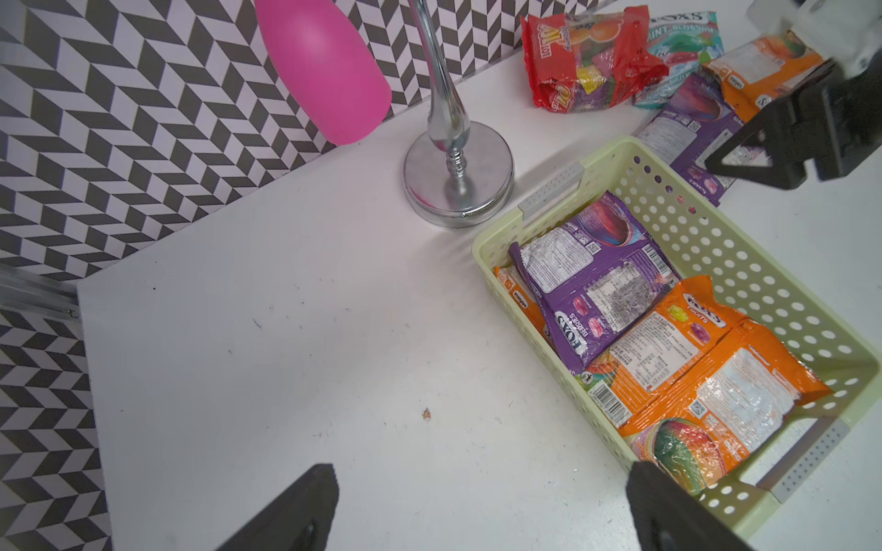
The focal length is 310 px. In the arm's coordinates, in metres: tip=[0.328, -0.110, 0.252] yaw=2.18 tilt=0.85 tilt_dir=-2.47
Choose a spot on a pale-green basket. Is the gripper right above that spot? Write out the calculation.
Pale-green basket: at (715, 247)
Going straight down, the gripper lands at: (484, 439)
Gap right in the picture ≈ 0.230 m
Gap up in the picture ≈ 0.166 m
Picture right, in the arm's axes = (cos(yaw), sin(yaw)) = (cos(2.18), sin(2.18)) = (-0.572, 0.820)
Picture up, in the arm's axes = (-sin(yaw), cos(yaw)) = (-0.820, -0.572)
Move = gap right × picture right + gap up × picture up = 0.230 × (-0.572, 0.820) + 0.166 × (-0.820, -0.572) = (-0.268, 0.094) m
Goal = tip + move = (0.328, -0.110) + (-0.268, 0.094) = (0.060, -0.016) m
Length of the move = √((-0.268)² + 0.094²) = 0.284 m
Lined up (within 0.02 m)? 0.284 ≥ 0.02, so no
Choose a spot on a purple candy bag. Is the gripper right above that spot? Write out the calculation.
Purple candy bag: at (596, 280)
Going straight down, the gripper lands at: (484, 439)
Gap right in the picture ≈ 0.118 m
Gap up in the picture ≈ 0.141 m
Picture right, in the arm's axes = (cos(yaw), sin(yaw)) = (cos(2.18), sin(2.18)) = (-0.572, 0.820)
Picture up, in the arm's axes = (-sin(yaw), cos(yaw)) = (-0.820, -0.572)
Move = gap right × picture right + gap up × picture up = 0.118 × (-0.572, 0.820) + 0.141 × (-0.820, -0.572) = (-0.183, 0.016) m
Goal = tip + move = (0.328, -0.110) + (-0.183, 0.016) = (0.145, -0.094) m
Length of the move = √((-0.183)² + 0.016²) = 0.184 m
Lined up (within 0.02 m)? 0.184 ≥ 0.02, so no
